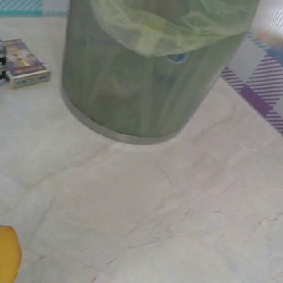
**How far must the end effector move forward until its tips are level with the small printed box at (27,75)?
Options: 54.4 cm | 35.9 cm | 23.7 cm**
35.9 cm

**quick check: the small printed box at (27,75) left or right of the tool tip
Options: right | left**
left

